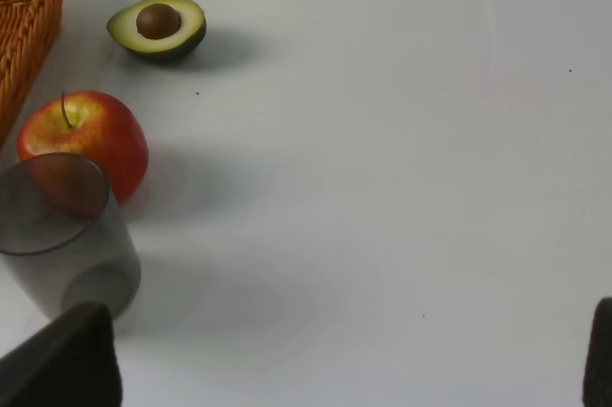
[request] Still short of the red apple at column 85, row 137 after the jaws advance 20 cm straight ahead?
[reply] Yes.
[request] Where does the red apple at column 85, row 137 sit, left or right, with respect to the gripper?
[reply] left
